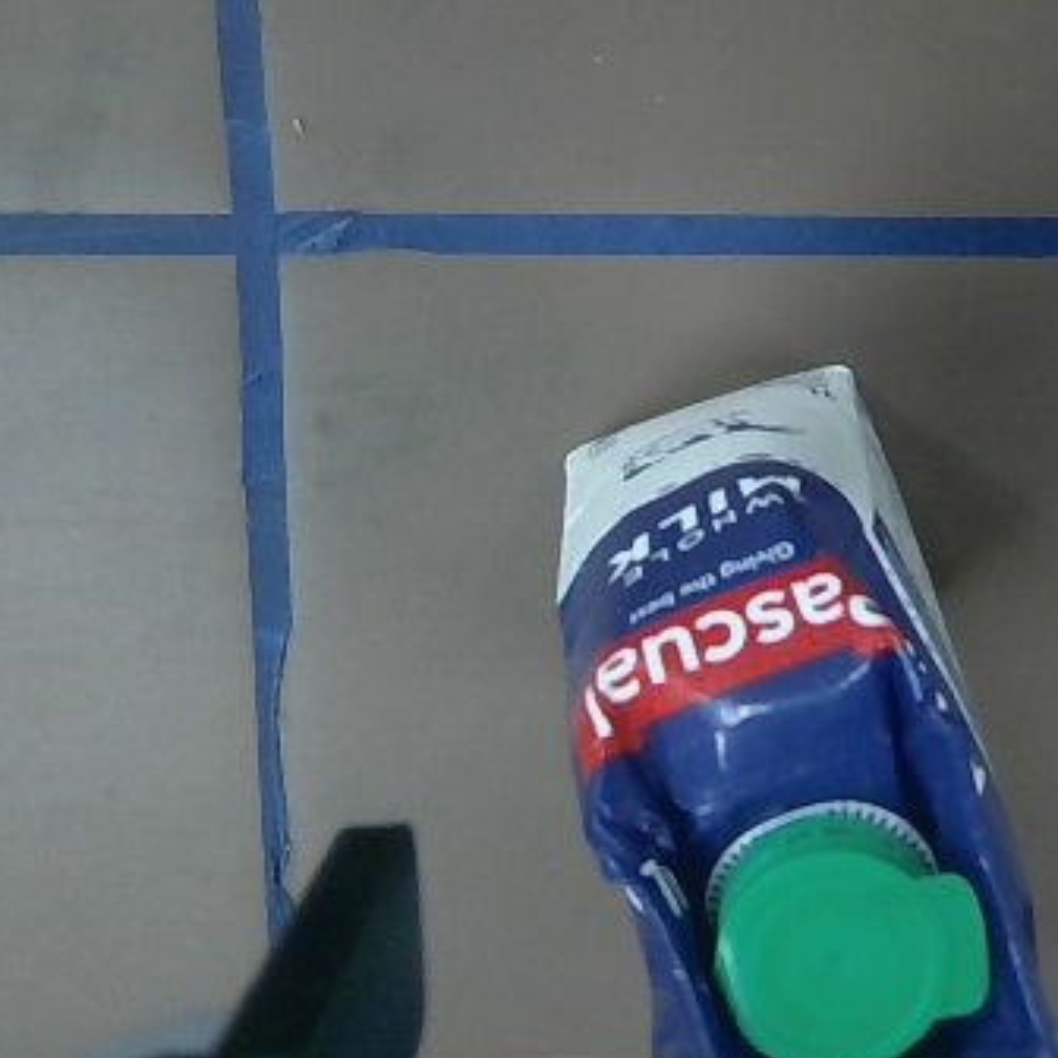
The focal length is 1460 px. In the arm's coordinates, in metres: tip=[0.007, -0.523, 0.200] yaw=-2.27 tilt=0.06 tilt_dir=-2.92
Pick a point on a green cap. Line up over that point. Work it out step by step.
Green cap: at (836, 952)
Where the gripper would land: (820, 708)
Gap right in the picture ≈ 0.000 m
Gap up in the picture ≈ -0.026 m
Picture right, in the arm's axes = (cos(yaw), sin(yaw)) = (cos(-2.27), sin(-2.27)) = (-0.644, -0.765)
Picture up, in the arm's axes = (-sin(yaw), cos(yaw)) = (0.765, -0.644)
Move = gap right × picture right + gap up × picture up = 0.000 × (-0.644, -0.765) + (-0.026) × (0.765, -0.644) = (-0.020, 0.017) m
Goal = tip + move = (0.007, -0.523) + (-0.020, 0.017) = (-0.013, -0.506) m
Length of the move = √((-0.020)² + 0.017²) = 0.026 m
Lined up before moving (within 0.02 m)? 0.026 ≥ 0.02, so no
